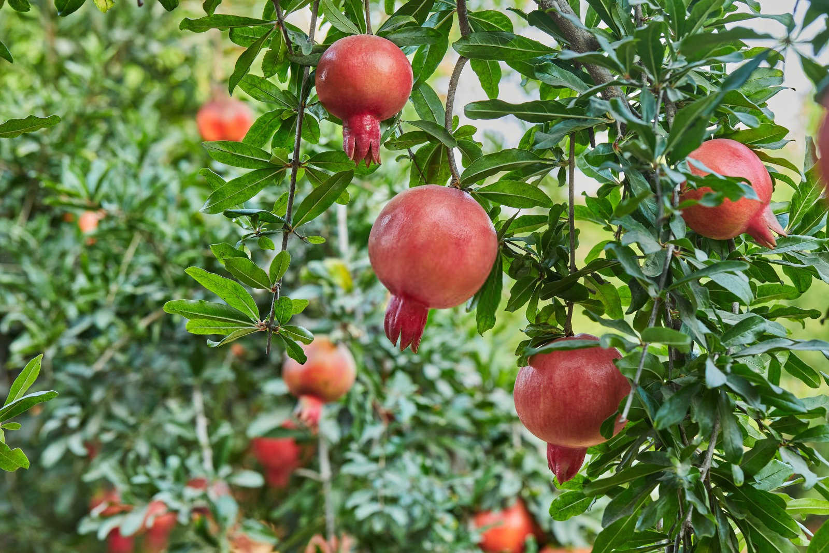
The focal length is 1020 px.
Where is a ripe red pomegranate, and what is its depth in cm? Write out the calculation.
Pixel: (429, 255)
Edges: (395, 343), (456, 189)
Apparent size = √((456 - 395)² + (343 - 189)²) = 166 px
Physical size ≈ 10.2 cm
Distance = focal length × physical size / apparent size = 1020 × 10.2 / 166 = 62.7 cm
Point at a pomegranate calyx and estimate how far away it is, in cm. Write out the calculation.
Pixel: (405, 322)
Edges: (403, 296), (412, 351)
Apparent size = √((412 - 403)² + (351 - 296)²) = 56 px
Physical size ≈ 3.6 cm
Distance = focal length × physical size / apparent size = 1020 × 3.6 / 56 = 65.6 cm
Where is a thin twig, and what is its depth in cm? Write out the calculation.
Pixel: (571, 224)
Edges: (570, 335), (573, 132)
Apparent size = √((573 - 570)² + (335 - 132)²) = 203 px
Physical size ≈ 13.3 cm
Distance = focal length × physical size / apparent size = 1020 × 13.3 / 203 = 66.8 cm
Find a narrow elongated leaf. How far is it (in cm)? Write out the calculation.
Pixel: (240, 190)
Edges: (201, 210), (284, 167)
Apparent size = √((284 - 201)² + (210 - 167)²) = 93 px
Physical size ≈ 6.6 cm
Distance = focal length × physical size / apparent size = 1020 × 6.6 / 93 = 72.4 cm
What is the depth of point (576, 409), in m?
0.63
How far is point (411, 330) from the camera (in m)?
0.66
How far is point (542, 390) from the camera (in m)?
0.65
